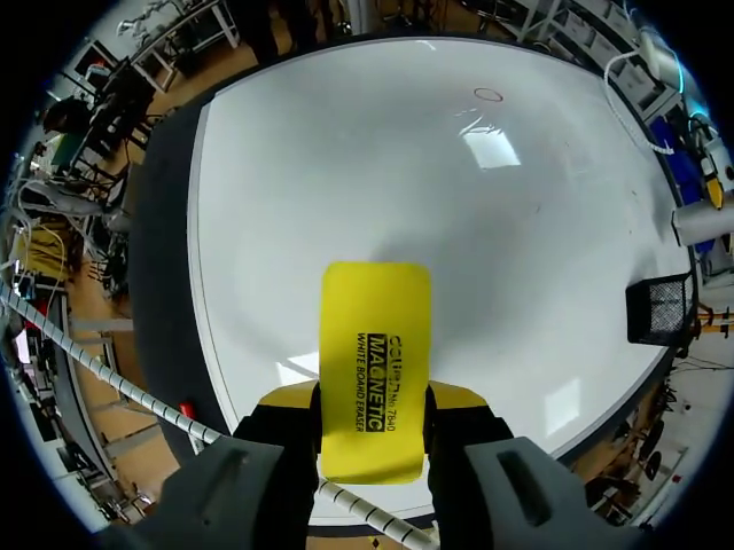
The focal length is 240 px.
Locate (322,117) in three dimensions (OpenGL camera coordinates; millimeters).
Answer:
(-52, 169, -205)

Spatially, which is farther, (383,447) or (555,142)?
(555,142)

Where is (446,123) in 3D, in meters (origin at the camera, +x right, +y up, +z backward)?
(0.074, 0.158, -0.198)

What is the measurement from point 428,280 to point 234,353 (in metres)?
0.18

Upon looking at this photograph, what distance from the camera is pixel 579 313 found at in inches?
6.74

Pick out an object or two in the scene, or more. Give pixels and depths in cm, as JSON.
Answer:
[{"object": "yellow whiteboard eraser", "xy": [375, 367], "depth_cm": 9.0}]

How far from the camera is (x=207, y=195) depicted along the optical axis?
20.3 cm

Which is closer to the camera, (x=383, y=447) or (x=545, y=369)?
(x=383, y=447)

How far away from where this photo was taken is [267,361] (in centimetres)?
18.2

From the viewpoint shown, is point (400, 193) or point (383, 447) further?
point (400, 193)

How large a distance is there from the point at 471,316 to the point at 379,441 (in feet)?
0.42

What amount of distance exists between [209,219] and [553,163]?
372mm

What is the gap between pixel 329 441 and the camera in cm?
8.4

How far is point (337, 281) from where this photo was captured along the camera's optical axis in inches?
3.86

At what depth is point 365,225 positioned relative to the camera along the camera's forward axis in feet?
0.62

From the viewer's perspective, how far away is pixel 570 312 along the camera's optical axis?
172 millimetres

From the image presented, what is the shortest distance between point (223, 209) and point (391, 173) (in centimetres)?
16.6

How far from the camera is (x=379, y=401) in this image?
0.09 m
